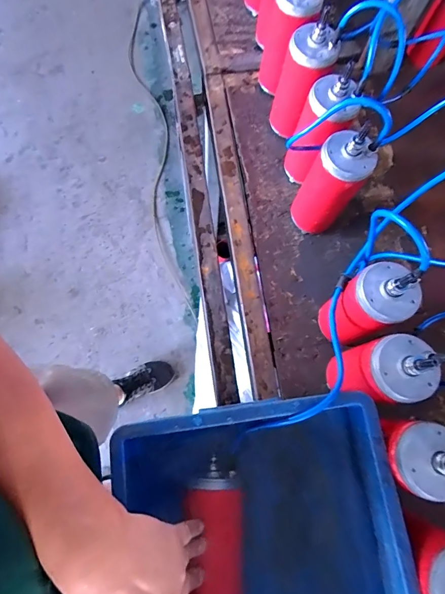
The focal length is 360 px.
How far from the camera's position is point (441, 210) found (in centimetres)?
64.0

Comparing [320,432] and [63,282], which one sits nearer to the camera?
[320,432]

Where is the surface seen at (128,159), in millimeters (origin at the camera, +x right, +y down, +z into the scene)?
(-413, -603, 1555)

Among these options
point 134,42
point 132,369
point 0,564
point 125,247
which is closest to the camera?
point 0,564

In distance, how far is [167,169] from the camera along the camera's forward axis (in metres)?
1.515

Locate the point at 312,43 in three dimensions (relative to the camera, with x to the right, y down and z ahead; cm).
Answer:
(12.9, -36.5, 51.0)

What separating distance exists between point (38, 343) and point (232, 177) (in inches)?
41.28

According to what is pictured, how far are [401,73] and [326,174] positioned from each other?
461 millimetres

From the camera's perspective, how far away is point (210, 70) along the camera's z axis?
27.60 inches

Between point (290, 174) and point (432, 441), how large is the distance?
0.470m

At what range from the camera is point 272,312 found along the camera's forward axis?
0.585 m

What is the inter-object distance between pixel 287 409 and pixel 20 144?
1675 mm

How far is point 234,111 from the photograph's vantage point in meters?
0.682

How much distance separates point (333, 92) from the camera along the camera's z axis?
0.491 m

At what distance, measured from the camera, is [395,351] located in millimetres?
398

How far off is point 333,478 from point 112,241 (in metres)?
1.223

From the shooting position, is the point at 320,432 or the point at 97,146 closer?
the point at 320,432

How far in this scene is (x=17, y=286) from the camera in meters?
1.392

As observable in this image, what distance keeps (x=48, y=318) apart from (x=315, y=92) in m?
1.230

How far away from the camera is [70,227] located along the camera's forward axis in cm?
147.7

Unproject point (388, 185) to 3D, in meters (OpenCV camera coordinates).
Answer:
(0.308, -0.206, 0.663)

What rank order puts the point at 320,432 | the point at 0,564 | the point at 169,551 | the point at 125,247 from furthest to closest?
the point at 125,247 → the point at 320,432 → the point at 169,551 → the point at 0,564

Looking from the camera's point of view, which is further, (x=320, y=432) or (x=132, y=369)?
(x=132, y=369)
